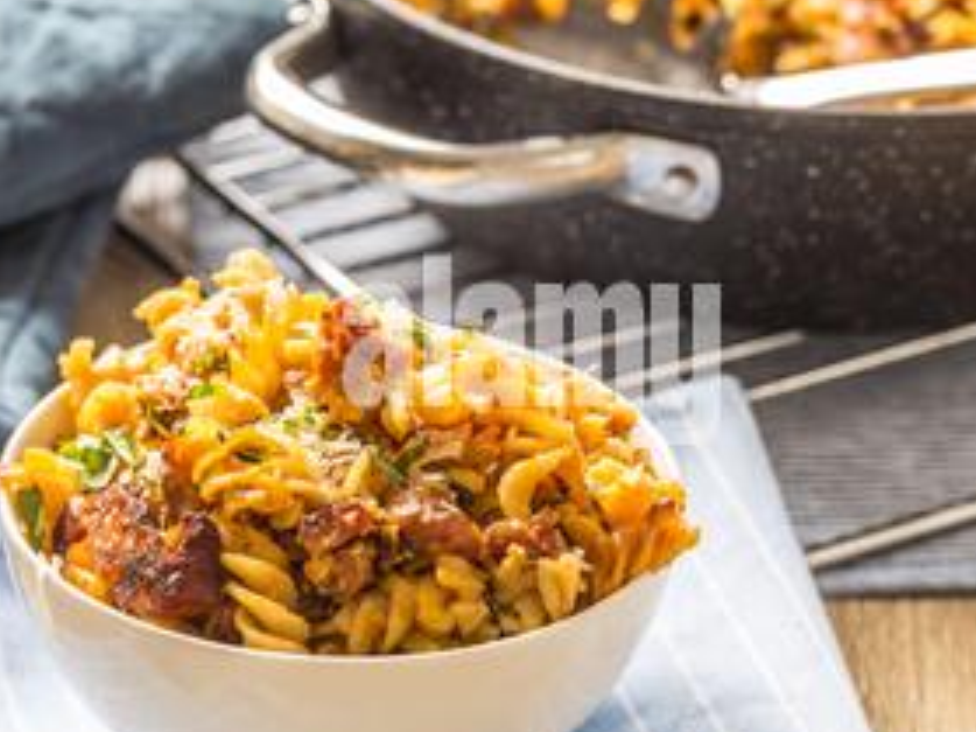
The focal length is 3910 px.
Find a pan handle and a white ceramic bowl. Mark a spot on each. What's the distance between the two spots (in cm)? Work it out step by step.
Pan handle: pixel (470, 162), depth ≈ 94.0 cm
White ceramic bowl: pixel (327, 698), depth ≈ 78.1 cm
Offset across the image ≈ 11.9 cm
Depth offset = 94.0 − 78.1 = 15.9 cm
Straight-line distance = √(offset across the image² + depth offset²) = √(11.9² + 15.9²) = 19.9 cm
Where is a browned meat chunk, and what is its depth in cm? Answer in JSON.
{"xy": [152, 555], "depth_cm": 78.3}
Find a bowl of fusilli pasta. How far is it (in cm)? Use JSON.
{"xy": [334, 541], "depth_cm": 77.8}
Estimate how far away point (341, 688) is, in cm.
78.0
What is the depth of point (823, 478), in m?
0.976
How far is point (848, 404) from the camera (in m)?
1.008
